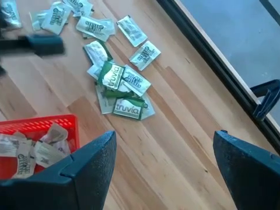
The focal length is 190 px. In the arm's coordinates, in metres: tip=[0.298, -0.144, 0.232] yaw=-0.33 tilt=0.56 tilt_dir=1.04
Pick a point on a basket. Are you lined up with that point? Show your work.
Basket: at (29, 131)
Where the gripper would land: (138, 140)
Offset right in the picture ~ -0.184 m
Offset up in the picture ~ 0.013 m
Picture right, in the arm's axes = (cos(yaw), sin(yaw)) = (cos(-0.33), sin(-0.33)) = (0.946, -0.324)
Picture up, in the arm's axes = (-sin(yaw), cos(yaw)) = (0.324, 0.946)
Move = offset right * picture right + offset up * picture up = -0.184 * (0.946, -0.324) + 0.013 * (0.324, 0.946) = (-0.170, 0.072) m
Target = tip + move = (0.298, -0.144) + (-0.170, 0.072) = (0.128, -0.072) m
Length of the move = sqrt((-0.170)**2 + 0.072**2) = 0.185 m
Lined up (within 0.02 m)? 0.185 >= 0.02, so no
